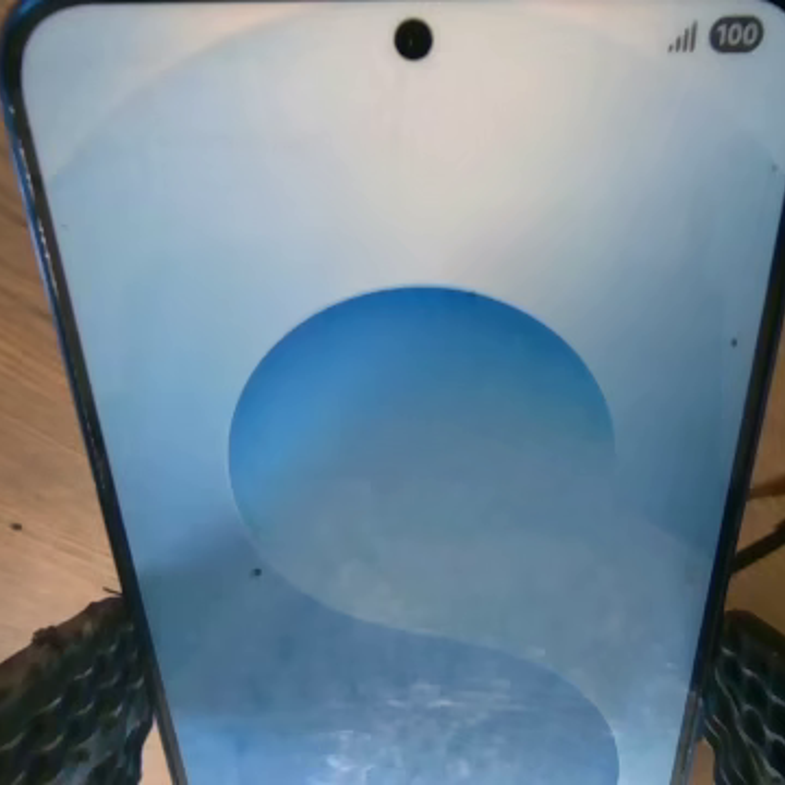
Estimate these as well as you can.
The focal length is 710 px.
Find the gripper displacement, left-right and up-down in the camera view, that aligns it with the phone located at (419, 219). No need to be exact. 1 millimetre to the left / 57 millimetres up
